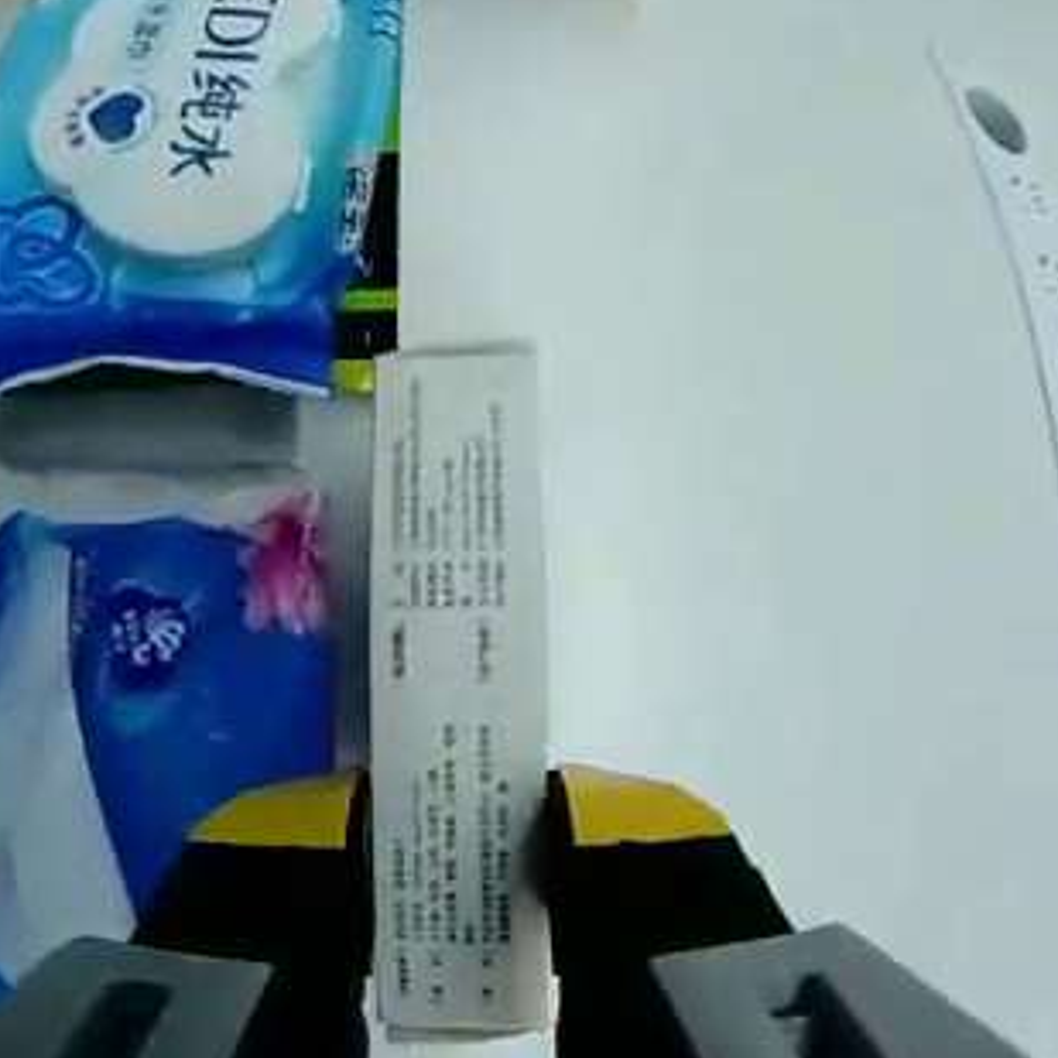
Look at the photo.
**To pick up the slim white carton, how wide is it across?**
0.028 m

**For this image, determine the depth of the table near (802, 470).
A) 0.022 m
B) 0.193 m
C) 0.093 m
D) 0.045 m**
B) 0.193 m

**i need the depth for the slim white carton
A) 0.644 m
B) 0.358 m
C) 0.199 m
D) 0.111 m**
D) 0.111 m

